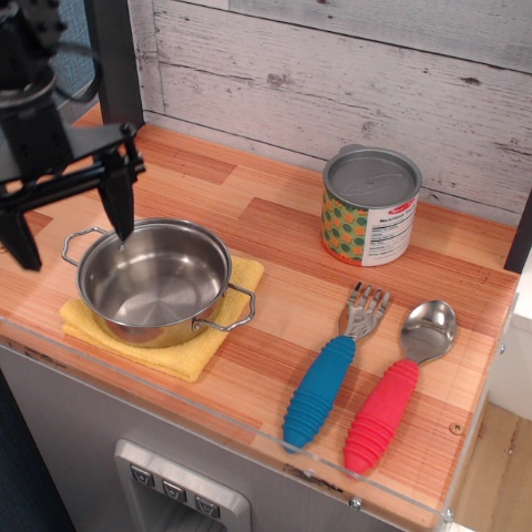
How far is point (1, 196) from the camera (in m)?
0.372
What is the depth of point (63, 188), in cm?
37.5
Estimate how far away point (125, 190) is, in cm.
38.1
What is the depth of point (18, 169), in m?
0.358
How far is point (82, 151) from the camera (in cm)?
36.3
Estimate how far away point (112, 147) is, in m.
0.381
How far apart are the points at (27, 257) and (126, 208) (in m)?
0.063
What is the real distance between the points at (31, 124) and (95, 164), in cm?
5.3
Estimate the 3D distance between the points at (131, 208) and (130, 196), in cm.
0.9
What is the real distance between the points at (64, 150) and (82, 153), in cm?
1.1
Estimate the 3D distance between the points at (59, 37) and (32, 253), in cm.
12.0
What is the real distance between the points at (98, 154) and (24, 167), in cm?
5.1
